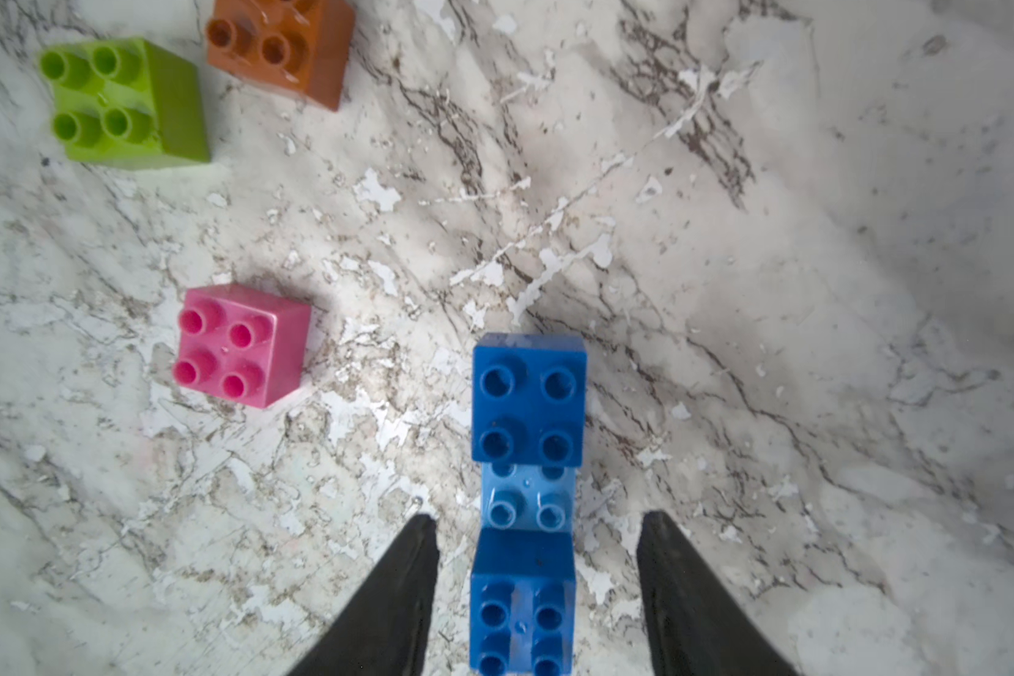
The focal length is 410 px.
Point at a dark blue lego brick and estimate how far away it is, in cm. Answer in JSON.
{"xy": [526, 368], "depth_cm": 11.0}
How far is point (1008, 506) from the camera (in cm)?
15.2
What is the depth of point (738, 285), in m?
0.145
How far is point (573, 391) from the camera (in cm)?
10.8
